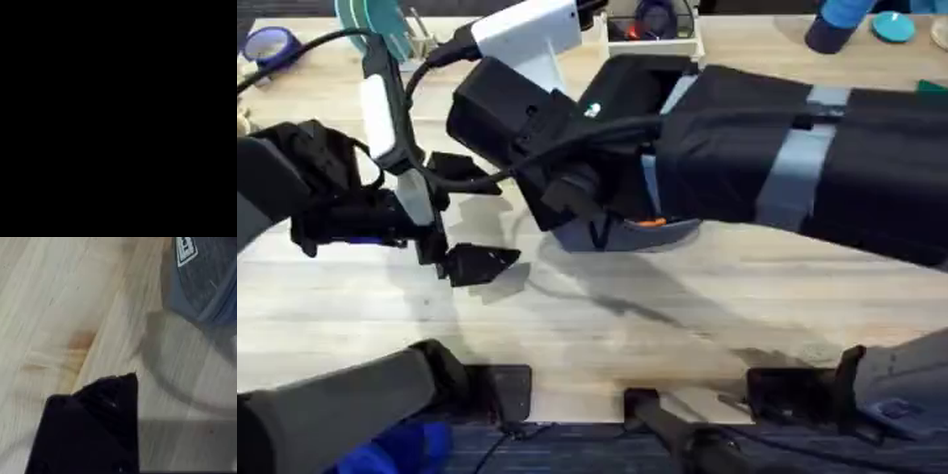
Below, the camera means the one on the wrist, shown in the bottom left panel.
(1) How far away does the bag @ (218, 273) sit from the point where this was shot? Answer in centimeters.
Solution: 21.6
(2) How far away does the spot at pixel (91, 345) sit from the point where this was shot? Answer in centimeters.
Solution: 27.3
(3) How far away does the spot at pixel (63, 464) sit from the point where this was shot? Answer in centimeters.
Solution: 11.9
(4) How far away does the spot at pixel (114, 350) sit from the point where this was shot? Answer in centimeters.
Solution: 27.1
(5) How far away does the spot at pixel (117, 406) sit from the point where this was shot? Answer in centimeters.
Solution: 15.8
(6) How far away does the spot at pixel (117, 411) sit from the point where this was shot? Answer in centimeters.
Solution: 15.4
